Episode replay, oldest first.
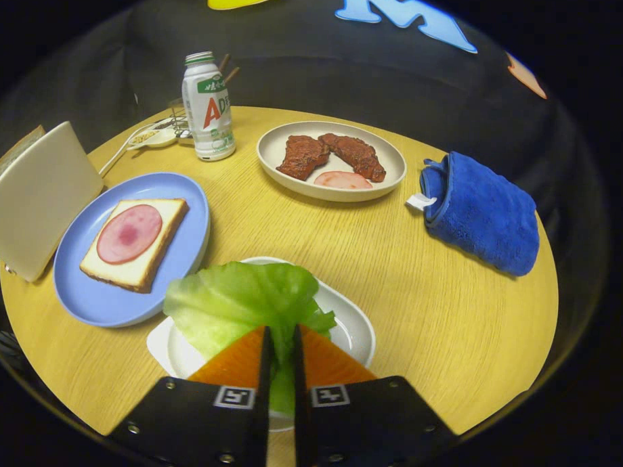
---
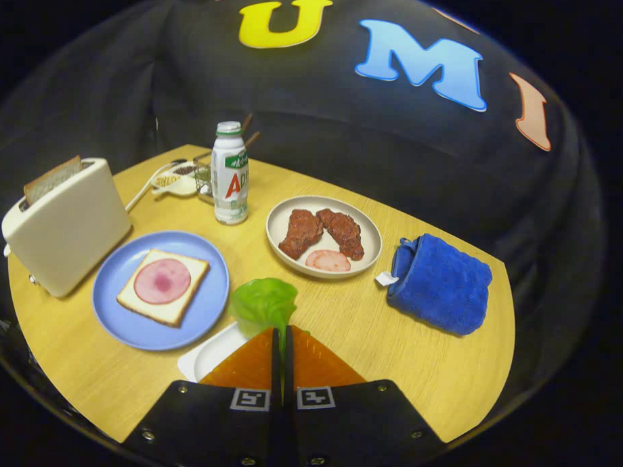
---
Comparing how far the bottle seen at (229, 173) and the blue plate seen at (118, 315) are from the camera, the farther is the bottle.
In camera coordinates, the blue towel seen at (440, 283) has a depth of 11 inches.
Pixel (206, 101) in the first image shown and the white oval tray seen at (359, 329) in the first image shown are 13 inches apart.
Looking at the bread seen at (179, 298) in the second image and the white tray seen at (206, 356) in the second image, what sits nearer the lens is the white tray.
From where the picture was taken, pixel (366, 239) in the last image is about 16 inches away.
